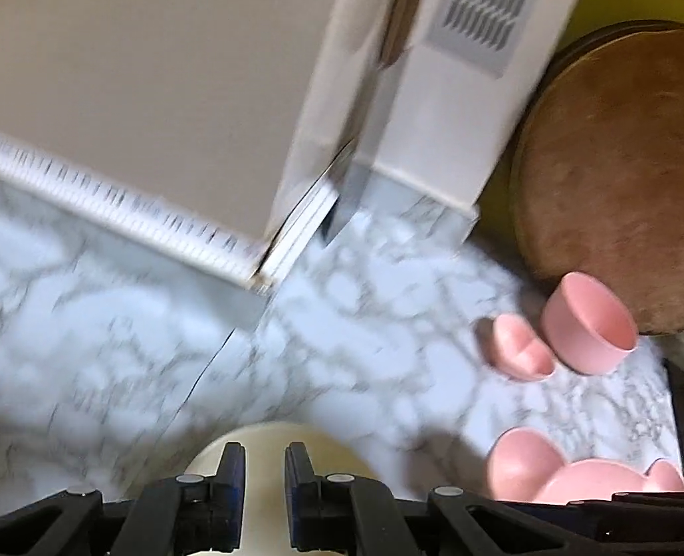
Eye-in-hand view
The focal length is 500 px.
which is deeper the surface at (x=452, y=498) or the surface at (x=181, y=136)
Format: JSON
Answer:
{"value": "surface at (x=181, y=136)"}
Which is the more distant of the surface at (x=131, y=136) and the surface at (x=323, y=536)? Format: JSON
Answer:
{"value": "surface at (x=131, y=136)"}
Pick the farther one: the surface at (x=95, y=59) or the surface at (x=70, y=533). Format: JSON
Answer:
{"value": "surface at (x=95, y=59)"}
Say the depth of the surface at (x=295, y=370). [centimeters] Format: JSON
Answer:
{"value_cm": 36.0}
